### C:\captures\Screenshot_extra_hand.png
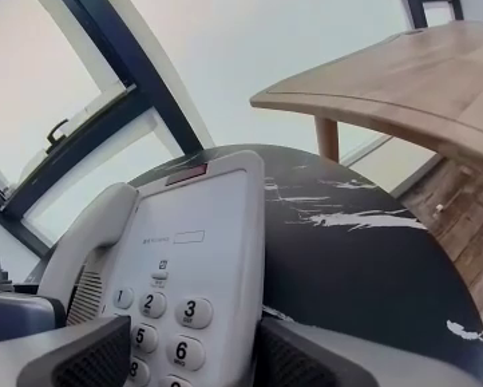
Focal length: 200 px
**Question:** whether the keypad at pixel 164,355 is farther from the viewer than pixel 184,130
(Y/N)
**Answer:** N

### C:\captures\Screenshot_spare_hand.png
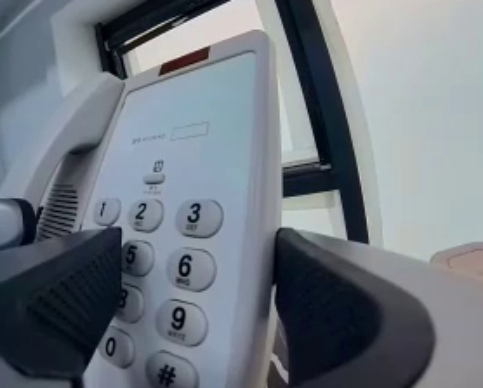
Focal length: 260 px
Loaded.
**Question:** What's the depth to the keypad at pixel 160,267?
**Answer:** about 10.3cm

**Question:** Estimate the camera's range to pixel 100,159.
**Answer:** about 11.8cm

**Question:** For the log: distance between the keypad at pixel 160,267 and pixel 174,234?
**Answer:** about 1.4cm

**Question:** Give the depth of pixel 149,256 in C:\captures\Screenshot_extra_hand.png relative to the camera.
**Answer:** about 9.7cm

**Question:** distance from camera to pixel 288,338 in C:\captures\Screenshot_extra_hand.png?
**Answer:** about 6.1cm

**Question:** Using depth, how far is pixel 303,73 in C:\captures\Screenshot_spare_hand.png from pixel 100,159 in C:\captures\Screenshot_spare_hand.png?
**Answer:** about 86.5cm

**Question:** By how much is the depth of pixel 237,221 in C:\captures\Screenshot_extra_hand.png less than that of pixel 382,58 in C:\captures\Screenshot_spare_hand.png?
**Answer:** 69.4cm

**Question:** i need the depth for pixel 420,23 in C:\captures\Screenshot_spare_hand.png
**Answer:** about 70.5cm

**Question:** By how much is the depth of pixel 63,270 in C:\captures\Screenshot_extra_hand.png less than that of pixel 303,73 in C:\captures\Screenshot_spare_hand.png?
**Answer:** 75.2cm

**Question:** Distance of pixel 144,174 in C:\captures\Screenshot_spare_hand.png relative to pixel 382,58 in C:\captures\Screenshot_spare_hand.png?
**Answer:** about 97.7cm

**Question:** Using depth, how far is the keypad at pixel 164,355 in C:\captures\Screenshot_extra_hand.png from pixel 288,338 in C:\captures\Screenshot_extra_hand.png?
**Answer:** about 5.3cm

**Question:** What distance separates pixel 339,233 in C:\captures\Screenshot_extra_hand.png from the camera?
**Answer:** about 14.3cm

